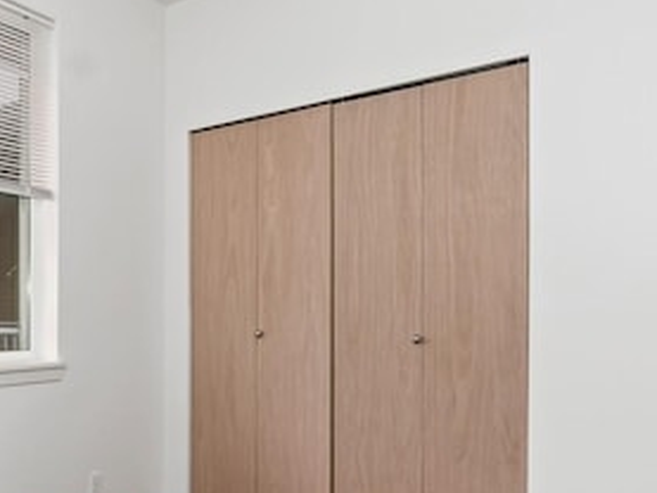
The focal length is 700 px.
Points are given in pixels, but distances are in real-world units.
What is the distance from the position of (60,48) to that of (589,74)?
2113 mm

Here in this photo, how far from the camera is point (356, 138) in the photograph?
3.19m

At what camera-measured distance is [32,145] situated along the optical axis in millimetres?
2968

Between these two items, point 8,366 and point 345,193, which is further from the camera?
point 345,193

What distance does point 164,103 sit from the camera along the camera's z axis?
12.2ft

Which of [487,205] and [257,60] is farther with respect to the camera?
[257,60]

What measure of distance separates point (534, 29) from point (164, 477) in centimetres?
261

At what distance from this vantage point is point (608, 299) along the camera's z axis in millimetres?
2688

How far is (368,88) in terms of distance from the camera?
317cm

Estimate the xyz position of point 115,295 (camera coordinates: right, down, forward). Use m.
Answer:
(-1.04, 0.23, 3.29)

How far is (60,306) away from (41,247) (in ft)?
0.94

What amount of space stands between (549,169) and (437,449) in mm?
1134

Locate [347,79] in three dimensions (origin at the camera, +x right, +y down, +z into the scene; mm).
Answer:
(54, -719, 3227)

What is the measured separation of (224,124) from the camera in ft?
11.6

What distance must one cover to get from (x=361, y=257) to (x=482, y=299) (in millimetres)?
531

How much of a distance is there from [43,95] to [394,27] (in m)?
1.54

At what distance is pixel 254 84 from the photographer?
3.47 m

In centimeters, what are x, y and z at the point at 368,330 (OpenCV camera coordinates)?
(15, 37, 310)

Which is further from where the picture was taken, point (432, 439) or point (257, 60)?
point (257, 60)

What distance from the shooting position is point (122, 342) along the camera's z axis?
3.32 metres

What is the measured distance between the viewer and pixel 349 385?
3122 mm
